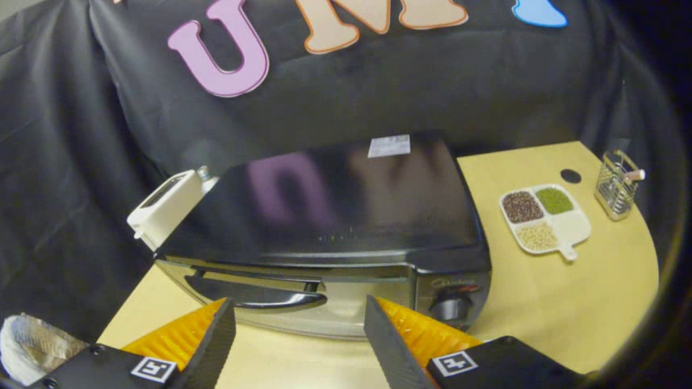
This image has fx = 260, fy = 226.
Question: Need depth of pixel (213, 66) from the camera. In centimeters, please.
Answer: 54.9 cm.

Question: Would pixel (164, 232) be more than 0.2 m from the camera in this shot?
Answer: Yes.

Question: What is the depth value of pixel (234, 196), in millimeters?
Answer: 281 mm.

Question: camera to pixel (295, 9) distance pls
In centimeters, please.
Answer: 41.0 cm.

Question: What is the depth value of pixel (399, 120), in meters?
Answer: 0.564 m.

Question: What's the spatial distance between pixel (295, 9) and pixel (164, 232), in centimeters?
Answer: 61.2 cm.

